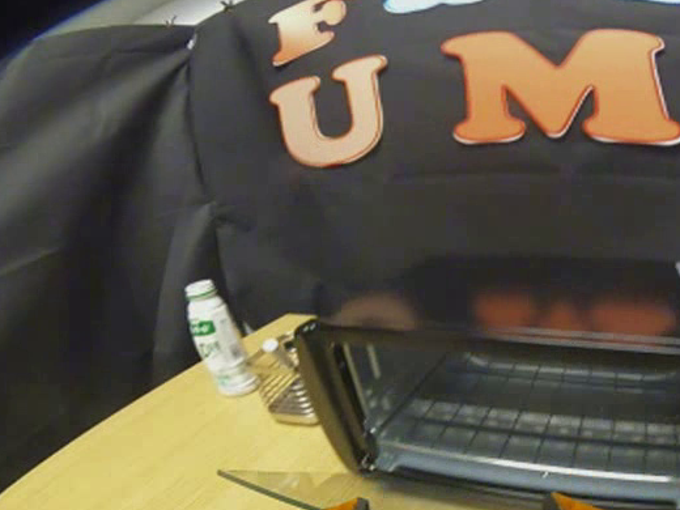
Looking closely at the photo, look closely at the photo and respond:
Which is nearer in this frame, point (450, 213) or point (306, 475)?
point (306, 475)

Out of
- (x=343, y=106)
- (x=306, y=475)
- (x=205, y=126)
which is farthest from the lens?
(x=205, y=126)

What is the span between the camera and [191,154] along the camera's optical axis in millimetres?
1186

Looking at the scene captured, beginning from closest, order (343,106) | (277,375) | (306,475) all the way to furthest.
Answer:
1. (306,475)
2. (277,375)
3. (343,106)

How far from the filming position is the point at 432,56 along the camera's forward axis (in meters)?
0.718

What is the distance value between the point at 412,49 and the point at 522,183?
37.4cm

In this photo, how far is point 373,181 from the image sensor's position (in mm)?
876

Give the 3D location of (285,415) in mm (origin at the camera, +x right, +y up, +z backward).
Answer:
(-74, -217, -490)

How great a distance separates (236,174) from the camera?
1.118 meters

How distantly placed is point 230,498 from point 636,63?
2.878 feet

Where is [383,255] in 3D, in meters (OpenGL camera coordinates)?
(0.093, -0.001, -0.920)

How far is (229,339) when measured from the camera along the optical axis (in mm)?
590

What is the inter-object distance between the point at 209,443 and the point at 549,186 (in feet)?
2.245

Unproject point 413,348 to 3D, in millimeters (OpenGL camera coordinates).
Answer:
(45, -66, -256)

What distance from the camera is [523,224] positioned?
0.711m

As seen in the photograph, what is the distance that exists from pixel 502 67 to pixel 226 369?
708 mm

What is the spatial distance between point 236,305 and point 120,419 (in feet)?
2.313

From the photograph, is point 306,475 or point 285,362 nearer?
point 306,475

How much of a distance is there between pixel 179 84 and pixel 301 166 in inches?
22.94

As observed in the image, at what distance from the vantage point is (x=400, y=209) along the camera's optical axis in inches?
33.82

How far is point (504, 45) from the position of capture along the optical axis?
63.2 centimetres

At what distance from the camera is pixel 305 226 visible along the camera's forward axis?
1.031 m
